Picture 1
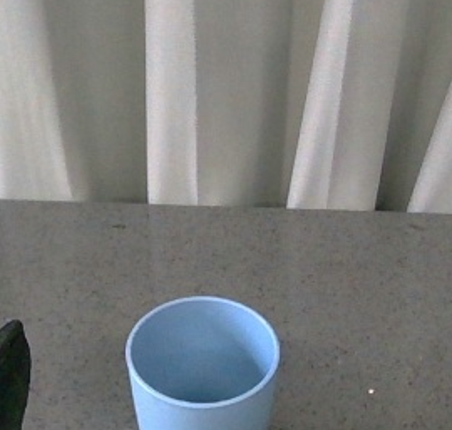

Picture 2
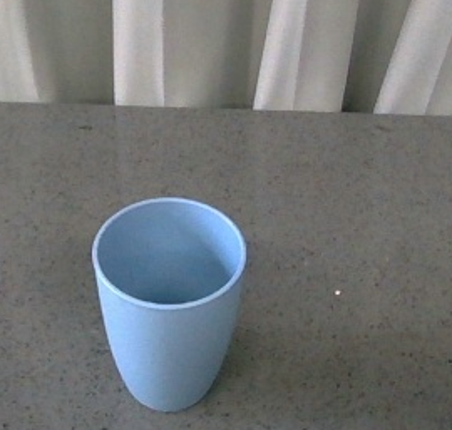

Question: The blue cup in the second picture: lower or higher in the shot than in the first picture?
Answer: higher

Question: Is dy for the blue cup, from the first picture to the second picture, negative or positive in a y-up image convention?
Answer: positive

